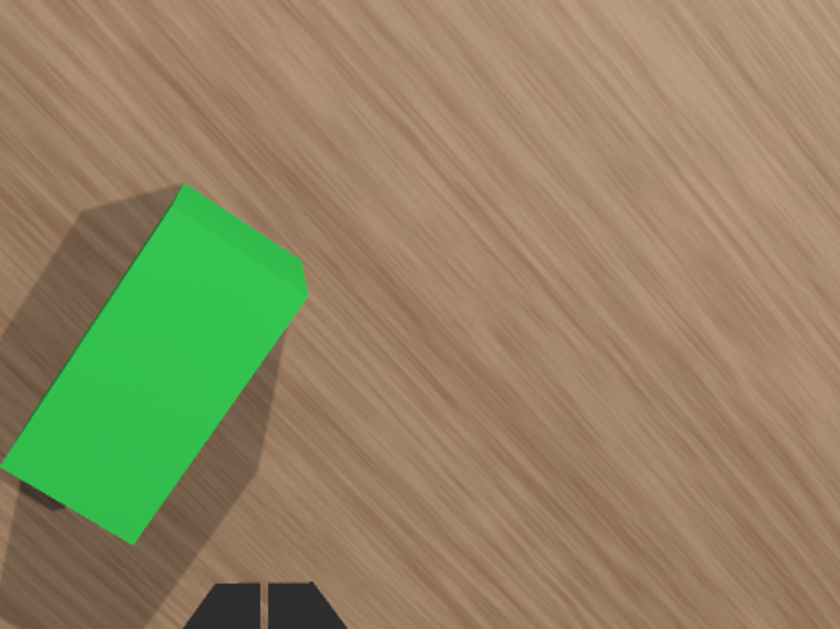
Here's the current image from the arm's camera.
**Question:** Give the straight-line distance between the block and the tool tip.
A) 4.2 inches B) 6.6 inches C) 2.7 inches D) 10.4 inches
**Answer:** A

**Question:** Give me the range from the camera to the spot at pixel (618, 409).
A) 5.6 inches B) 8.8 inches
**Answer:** B

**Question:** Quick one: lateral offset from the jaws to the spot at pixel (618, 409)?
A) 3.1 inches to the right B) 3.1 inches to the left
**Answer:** A

